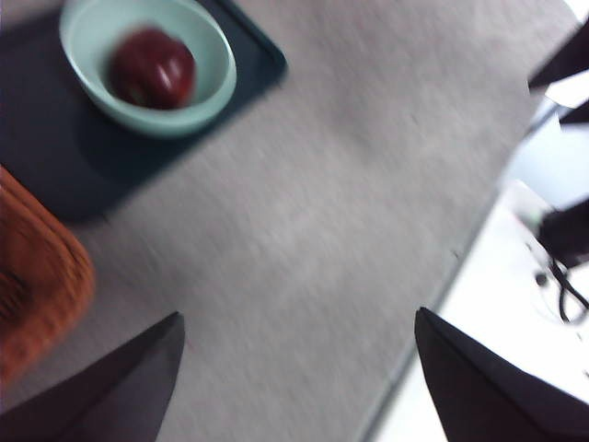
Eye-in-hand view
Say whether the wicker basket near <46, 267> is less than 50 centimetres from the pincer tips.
yep

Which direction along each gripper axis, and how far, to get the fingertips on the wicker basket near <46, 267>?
left 15.2 centimetres, down 4.2 centimetres and forward 11.9 centimetres

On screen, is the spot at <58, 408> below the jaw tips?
yep

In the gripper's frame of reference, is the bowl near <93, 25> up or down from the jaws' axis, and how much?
up 10.0 centimetres

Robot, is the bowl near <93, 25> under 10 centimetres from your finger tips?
nope

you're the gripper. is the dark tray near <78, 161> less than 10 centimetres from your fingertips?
nope

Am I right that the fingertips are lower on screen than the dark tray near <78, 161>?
yep

